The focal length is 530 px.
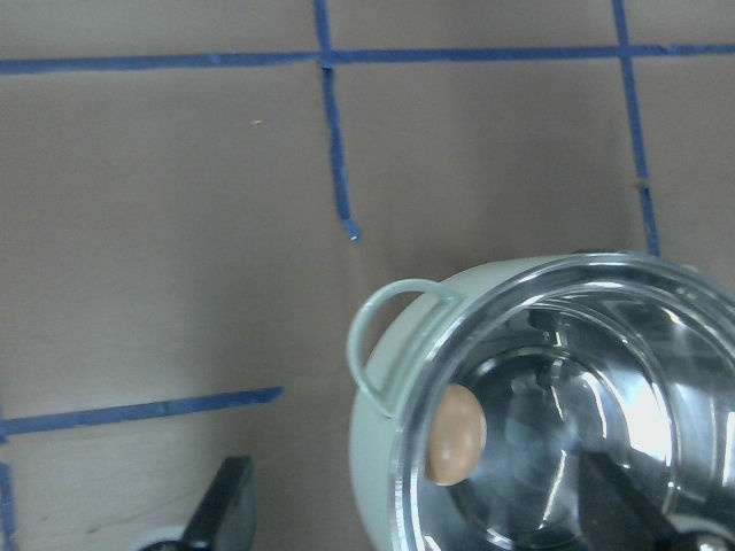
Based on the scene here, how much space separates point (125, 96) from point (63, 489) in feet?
0.925

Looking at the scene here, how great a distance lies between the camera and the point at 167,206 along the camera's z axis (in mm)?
392

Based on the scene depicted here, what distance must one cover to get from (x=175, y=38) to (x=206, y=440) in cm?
29.5

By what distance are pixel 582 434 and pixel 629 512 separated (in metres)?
0.293

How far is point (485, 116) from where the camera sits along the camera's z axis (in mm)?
434

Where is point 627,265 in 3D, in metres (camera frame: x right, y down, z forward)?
(0.148, -0.005, 0.308)

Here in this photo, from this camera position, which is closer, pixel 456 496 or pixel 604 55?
pixel 456 496

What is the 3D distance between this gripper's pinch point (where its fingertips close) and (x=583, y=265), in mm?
190

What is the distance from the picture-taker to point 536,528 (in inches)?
14.86

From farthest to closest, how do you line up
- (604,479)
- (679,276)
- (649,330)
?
(649,330) → (679,276) → (604,479)

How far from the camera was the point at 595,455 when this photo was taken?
141 mm

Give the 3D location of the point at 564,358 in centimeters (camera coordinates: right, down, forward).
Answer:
(13.8, 6.1, 38.3)

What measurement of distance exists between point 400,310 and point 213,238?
149 millimetres

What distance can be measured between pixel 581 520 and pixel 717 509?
11.54 inches

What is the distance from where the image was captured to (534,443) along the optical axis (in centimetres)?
38.2

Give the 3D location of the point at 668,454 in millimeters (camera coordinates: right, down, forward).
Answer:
(212, 128, 378)

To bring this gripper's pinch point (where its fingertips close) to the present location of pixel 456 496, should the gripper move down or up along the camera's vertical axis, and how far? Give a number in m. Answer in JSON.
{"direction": "down", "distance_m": 0.095}

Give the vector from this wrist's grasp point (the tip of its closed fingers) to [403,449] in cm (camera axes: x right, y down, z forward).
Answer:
(0.4, 3.3, 11.7)

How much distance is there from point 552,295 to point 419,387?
0.329 ft

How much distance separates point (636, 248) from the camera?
1.461ft

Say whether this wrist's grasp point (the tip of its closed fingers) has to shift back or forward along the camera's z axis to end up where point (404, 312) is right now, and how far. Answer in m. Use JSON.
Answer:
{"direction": "forward", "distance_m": 0.221}

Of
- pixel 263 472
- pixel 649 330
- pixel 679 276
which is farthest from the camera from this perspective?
pixel 263 472

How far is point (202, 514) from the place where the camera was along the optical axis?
0.381ft

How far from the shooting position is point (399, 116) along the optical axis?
0.424 m

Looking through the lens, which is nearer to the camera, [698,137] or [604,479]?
[604,479]

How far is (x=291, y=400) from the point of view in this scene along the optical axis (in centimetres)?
39.6
